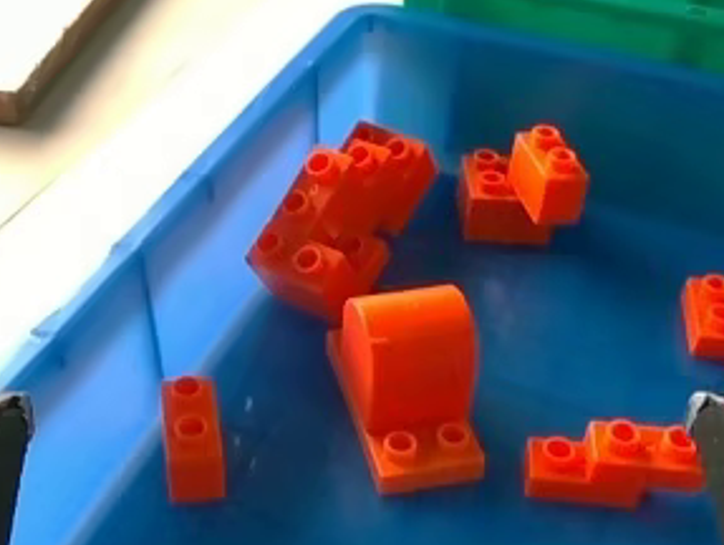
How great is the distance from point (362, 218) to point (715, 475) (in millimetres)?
214

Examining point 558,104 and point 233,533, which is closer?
point 233,533

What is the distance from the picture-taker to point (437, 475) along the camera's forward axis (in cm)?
24.7

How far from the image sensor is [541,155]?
325 mm

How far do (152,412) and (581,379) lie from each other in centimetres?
11.9

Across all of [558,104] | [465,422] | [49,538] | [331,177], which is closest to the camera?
[49,538]

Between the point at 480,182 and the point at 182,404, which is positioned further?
the point at 480,182

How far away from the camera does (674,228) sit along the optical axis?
345 mm

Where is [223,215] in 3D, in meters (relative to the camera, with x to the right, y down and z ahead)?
(-0.040, -0.016, 0.283)

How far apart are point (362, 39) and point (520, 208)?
0.288ft

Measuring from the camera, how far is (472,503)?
246 millimetres

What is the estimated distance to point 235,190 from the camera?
28.8cm

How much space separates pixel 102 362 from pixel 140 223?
0.038m

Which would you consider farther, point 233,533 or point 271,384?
point 271,384

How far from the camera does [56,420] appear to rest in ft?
0.709

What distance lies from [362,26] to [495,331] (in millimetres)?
127

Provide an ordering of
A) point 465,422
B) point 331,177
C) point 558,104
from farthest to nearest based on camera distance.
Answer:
point 558,104 → point 331,177 → point 465,422

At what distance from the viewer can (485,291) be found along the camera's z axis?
314mm

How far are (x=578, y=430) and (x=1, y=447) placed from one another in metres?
0.202

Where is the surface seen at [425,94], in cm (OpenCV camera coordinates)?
(2.2, -6.3, 36.9)

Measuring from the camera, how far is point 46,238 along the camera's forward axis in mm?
349

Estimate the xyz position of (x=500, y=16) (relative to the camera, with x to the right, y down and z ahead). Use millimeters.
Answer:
(54, -100, 410)

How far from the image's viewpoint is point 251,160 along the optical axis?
0.297m
